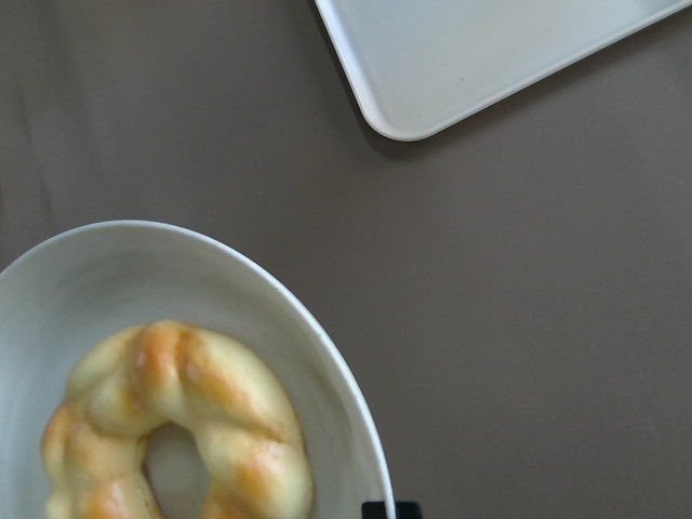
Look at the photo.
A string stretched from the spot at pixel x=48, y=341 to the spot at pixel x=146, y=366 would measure 5.9 centimeters.
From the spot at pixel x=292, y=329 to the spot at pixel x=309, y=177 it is 19.8 centimeters.
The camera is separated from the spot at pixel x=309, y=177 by 34.9 centimeters.
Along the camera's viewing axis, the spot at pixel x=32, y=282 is 18.7 centimeters out.
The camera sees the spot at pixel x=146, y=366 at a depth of 16.8 centimeters.
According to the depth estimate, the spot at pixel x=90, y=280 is 18.5 centimeters from the camera.
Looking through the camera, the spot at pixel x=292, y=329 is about 16.8 centimeters away.
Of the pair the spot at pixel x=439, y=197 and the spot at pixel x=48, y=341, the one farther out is the spot at pixel x=439, y=197.
